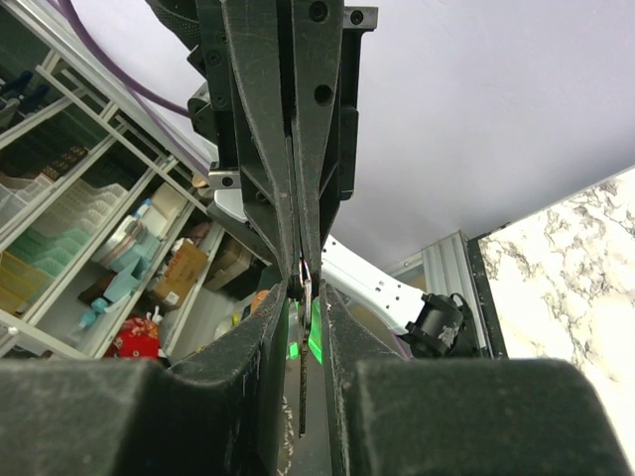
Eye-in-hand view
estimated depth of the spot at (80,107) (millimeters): 2323
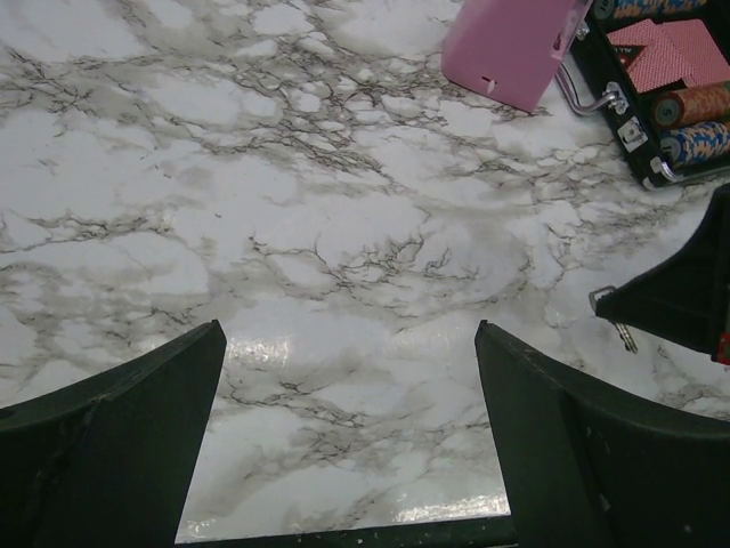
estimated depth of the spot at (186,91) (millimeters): 396
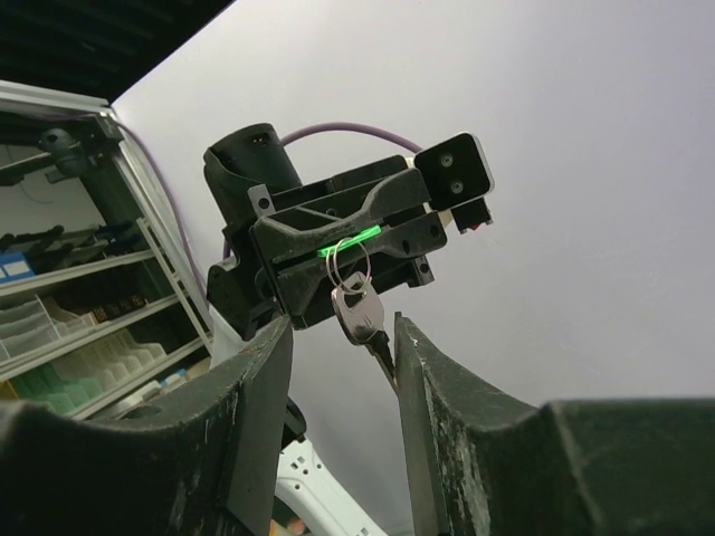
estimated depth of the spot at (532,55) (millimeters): 560
